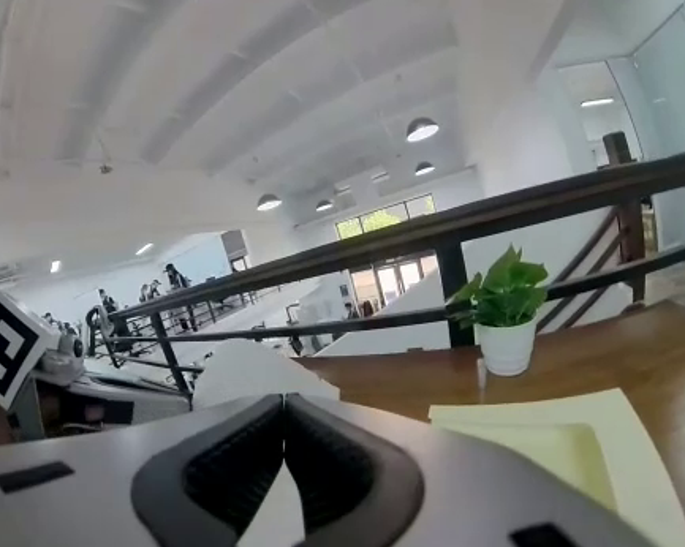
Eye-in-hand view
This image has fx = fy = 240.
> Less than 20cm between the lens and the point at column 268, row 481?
yes
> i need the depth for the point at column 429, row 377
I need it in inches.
~17in
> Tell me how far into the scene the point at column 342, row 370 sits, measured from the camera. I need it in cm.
~54cm
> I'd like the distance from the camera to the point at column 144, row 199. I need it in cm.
~334cm
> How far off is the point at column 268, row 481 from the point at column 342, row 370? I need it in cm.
~47cm
